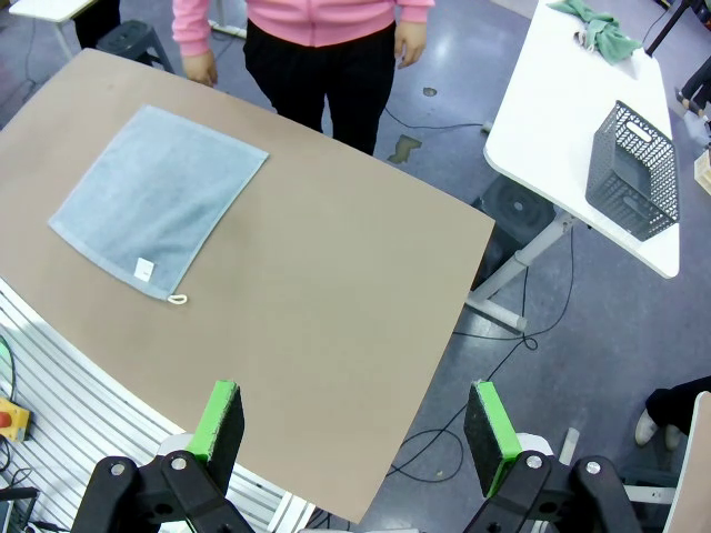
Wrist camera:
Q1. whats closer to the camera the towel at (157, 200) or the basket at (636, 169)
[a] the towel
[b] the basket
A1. a

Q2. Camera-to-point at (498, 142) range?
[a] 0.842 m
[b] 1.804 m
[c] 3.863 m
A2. a

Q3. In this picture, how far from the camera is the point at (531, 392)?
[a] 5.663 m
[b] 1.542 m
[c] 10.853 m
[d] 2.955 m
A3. b

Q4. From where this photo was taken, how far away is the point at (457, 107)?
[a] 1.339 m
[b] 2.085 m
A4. b

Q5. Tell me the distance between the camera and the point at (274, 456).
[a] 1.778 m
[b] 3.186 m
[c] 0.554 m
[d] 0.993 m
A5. c

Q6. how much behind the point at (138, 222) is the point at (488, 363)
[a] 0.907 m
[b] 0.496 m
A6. a

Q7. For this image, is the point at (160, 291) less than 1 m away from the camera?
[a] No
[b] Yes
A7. b

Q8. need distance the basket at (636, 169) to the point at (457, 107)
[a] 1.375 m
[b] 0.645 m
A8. a

